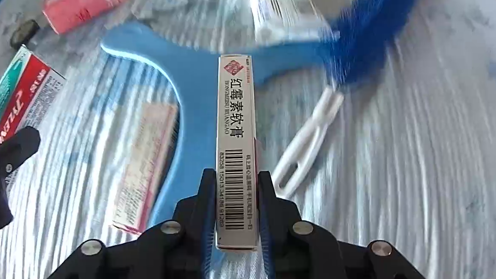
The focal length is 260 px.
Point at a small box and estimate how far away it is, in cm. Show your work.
Pixel: (235, 143)
Edges: (216, 153), (254, 153)
Span in pixels = 254 − 216 = 38 px
Real span ≈ 1.7 cm
Depth = focal length × real span ÷ span in pixels = 260 × 1.7 ÷ 38 = 11.6 cm
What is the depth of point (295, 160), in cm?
17.7
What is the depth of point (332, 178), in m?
0.17
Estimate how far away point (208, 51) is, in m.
0.23
